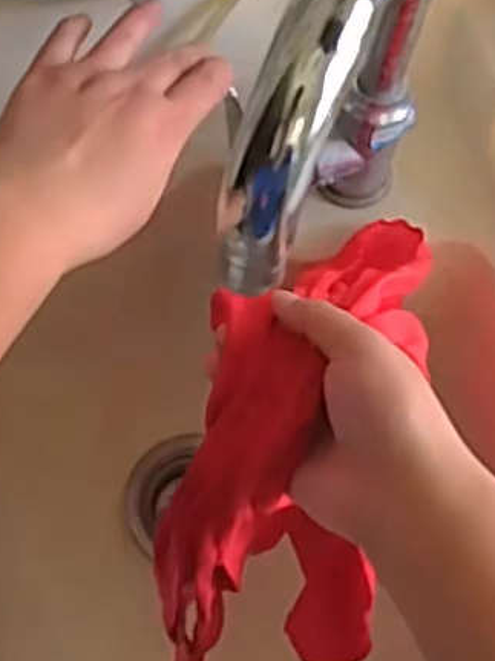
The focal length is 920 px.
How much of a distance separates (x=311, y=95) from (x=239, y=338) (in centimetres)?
18.2

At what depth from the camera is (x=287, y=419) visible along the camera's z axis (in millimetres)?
397

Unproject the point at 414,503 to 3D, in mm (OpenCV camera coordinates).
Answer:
(61, 63, 342)

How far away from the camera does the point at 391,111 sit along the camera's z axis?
505 millimetres

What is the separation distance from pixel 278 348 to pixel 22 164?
13.3 cm

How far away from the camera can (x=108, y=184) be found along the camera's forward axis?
378 millimetres

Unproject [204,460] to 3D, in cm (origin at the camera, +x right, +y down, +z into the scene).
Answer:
(-2.0, 5.8, 41.6)

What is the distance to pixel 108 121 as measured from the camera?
386mm

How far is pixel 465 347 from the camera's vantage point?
60.8 cm

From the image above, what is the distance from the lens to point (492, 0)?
1.868 ft

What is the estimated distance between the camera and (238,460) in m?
0.41

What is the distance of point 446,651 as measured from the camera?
0.33 meters

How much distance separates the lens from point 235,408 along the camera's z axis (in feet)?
1.34

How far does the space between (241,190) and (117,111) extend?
0.16 m

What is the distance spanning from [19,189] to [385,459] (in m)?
0.18

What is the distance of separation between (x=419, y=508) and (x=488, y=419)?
0.867 ft

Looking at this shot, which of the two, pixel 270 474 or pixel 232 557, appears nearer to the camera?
pixel 270 474

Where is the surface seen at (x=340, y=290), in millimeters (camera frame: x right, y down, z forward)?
(43, -19, 428)

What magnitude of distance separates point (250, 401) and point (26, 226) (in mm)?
124
